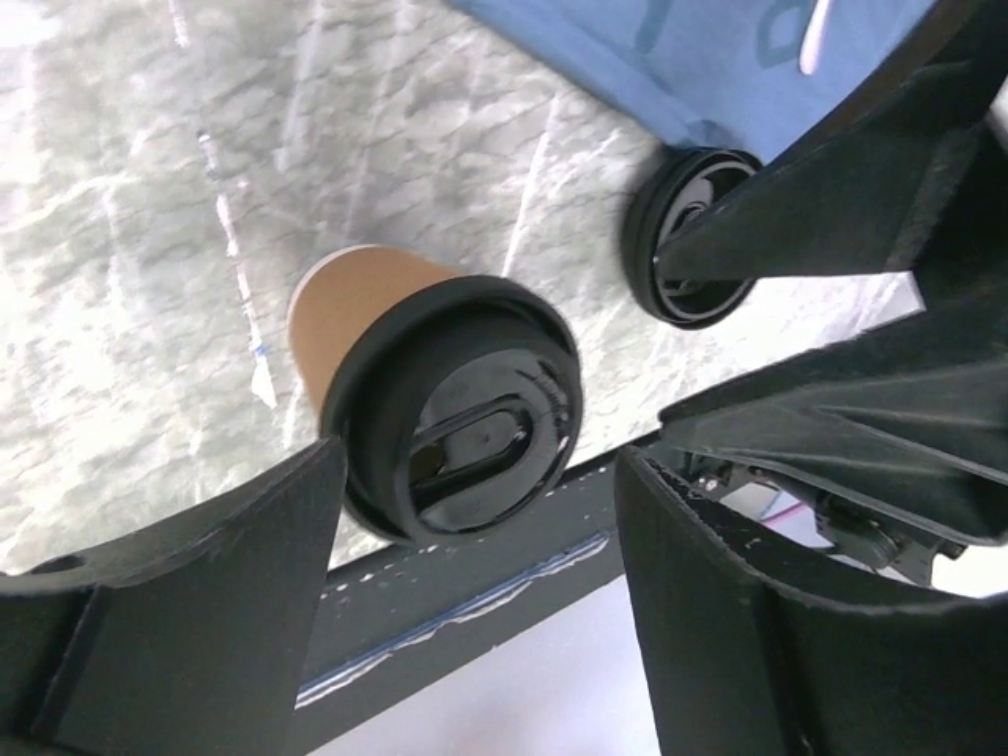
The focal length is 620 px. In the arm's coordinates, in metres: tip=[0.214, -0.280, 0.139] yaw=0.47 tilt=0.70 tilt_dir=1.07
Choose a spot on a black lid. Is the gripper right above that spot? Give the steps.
Black lid: at (452, 405)
Going straight down, the gripper lands at: (438, 419)
Error right in the image ≈ 0.004 m
Error up in the image ≈ 0.002 m
Image right, in the arm's axes = (cos(yaw), sin(yaw)) = (cos(0.47), sin(0.47)) = (0.892, 0.453)
Image up, in the arm's axes = (-sin(yaw), cos(yaw)) = (-0.453, 0.892)
Move = error right × image right + error up × image up = 0.004 × (0.892, 0.453) + 0.002 × (-0.453, 0.892) = (0.003, 0.004) m
New position = tip + move = (0.214, -0.280) + (0.003, 0.004) = (0.217, -0.276) m
Length of the move = √(0.003² + 0.004²) = 0.005 m
Lined up (within 0.02 m)? 0.005 < 0.02, so yes
